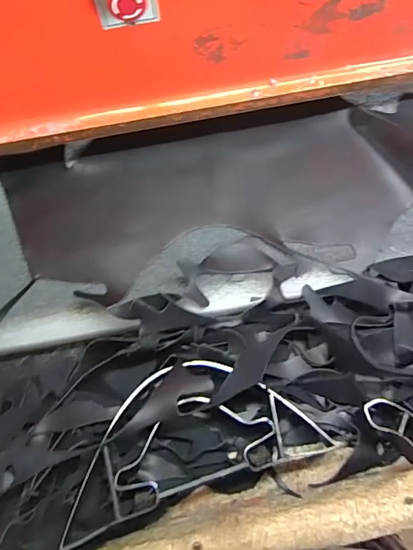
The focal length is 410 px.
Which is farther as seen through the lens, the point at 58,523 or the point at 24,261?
the point at 24,261

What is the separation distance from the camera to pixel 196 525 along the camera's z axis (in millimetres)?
442

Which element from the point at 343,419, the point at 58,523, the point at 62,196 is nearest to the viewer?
the point at 58,523

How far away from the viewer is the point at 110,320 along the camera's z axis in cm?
49.7

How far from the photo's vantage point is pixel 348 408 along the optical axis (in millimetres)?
484

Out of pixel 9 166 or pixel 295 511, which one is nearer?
pixel 295 511

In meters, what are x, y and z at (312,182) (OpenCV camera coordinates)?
(0.142, -0.126, 0.533)

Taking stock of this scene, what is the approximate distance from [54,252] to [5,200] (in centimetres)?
11.6

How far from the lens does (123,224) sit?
552 millimetres

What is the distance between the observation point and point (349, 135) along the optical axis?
0.544 meters

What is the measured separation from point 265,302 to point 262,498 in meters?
0.194

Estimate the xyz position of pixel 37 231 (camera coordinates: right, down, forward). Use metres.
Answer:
(-0.223, -0.060, 0.534)

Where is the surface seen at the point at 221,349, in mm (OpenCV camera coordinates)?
(17, 80, 496)

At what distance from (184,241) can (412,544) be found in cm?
117.9

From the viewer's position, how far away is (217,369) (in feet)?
1.536

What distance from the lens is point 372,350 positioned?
50.1cm

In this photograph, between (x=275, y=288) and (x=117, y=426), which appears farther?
(x=275, y=288)

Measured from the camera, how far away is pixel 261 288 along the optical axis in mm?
509

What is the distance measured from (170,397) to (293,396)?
0.140m

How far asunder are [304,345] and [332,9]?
0.391 meters

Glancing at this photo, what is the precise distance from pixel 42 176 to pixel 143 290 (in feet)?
0.735

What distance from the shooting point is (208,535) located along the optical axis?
0.426 m

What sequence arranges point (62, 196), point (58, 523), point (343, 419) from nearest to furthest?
point (58, 523), point (343, 419), point (62, 196)
